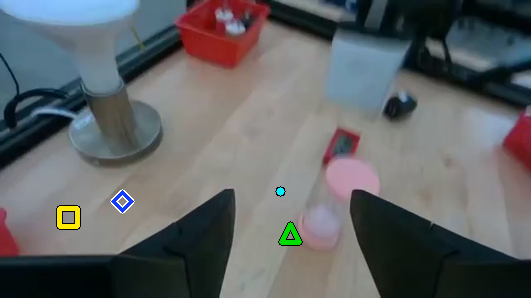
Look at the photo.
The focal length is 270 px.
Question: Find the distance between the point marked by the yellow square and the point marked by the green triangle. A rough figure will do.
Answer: 217 mm

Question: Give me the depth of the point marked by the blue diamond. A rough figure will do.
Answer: 273 mm

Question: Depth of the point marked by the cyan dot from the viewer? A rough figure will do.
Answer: 310 mm

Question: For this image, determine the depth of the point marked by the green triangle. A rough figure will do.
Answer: 279 mm

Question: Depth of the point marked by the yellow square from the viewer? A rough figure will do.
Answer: 255 mm

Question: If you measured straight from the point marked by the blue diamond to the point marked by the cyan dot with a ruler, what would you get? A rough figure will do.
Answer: 167 mm

